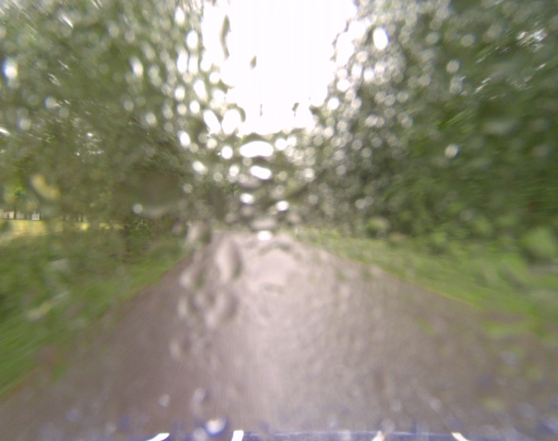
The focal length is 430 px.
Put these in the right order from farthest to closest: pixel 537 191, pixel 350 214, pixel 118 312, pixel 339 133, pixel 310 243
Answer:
pixel 350 214
pixel 339 133
pixel 310 243
pixel 537 191
pixel 118 312

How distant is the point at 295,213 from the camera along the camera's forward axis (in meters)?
55.1

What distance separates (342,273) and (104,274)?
7106 mm

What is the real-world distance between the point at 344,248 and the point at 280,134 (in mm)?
45120

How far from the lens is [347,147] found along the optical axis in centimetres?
2887

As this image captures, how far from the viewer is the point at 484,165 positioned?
1886 cm

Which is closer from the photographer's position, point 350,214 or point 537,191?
point 537,191

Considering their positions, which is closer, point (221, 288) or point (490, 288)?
point (490, 288)

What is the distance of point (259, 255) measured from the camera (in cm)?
1776

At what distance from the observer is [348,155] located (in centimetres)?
2884

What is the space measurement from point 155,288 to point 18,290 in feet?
10.1

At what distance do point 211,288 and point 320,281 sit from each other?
2.84 m

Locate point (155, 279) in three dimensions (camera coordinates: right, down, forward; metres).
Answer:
(-3.52, 1.66, 11.65)

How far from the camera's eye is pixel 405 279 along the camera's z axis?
10940mm

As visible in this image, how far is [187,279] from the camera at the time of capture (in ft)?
37.1

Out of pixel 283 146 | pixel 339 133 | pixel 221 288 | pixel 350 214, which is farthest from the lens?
pixel 283 146

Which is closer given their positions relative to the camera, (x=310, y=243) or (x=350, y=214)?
(x=310, y=243)

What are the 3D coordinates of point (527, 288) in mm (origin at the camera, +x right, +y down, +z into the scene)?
(4367, 1212, 8043)

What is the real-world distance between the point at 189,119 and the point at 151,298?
4.64 metres

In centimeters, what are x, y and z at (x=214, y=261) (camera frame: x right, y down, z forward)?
(-249, 154, 1579)

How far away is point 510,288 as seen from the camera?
803 cm

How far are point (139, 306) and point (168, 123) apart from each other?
5.65 m

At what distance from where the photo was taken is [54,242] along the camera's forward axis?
14.2 metres
